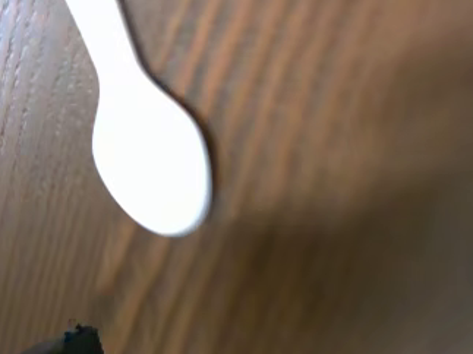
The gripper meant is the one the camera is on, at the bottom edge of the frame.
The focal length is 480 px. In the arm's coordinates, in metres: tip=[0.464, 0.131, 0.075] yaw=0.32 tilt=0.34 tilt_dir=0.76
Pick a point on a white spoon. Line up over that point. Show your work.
White spoon: at (150, 149)
Where the gripper would land: (231, 208)
Error right in the picture ≈ -0.027 m
Error up in the picture ≈ 0.024 m
Picture right, in the arm's axes = (cos(yaw), sin(yaw)) = (cos(0.32), sin(0.32)) = (0.949, 0.315)
Picture up, in the arm's axes = (-sin(yaw), cos(yaw)) = (-0.315, 0.949)
Move = error right × picture right + error up × picture up = -0.027 × (0.949, 0.315) + 0.024 × (-0.315, 0.949) = (-0.033, 0.014) m
New position = tip + move = (0.464, 0.131) + (-0.033, 0.014) = (0.431, 0.145) m
Distance to move = √((-0.033)² + 0.014²) = 0.036 m
Lined up to begin with (within 0.02 m)? 0.036 ≥ 0.02, so no
